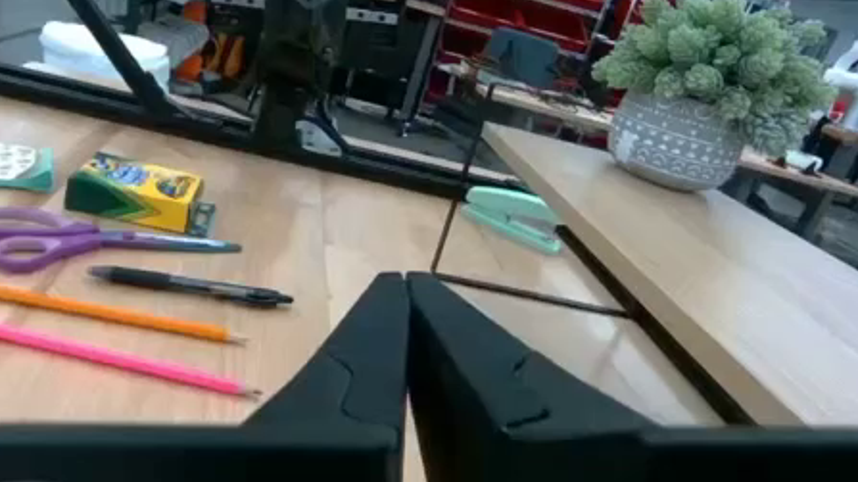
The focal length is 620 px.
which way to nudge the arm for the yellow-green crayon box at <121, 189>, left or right left
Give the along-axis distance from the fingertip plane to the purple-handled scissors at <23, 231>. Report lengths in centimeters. 29.3 cm
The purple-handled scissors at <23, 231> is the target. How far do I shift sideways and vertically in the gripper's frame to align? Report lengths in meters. left by 0.230 m, then down by 0.122 m
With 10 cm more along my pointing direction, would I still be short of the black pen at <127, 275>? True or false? true
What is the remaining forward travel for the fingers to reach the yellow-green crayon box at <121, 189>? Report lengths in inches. 14.4 in
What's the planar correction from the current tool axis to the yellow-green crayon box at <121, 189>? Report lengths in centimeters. left by 18.6 cm, then down by 11.8 cm
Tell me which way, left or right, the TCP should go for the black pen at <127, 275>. left
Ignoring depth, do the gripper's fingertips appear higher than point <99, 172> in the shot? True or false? false
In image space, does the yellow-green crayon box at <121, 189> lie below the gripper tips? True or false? false
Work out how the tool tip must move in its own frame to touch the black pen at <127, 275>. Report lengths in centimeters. left by 15.5 cm, then down by 14.6 cm, then forward by 27.4 cm
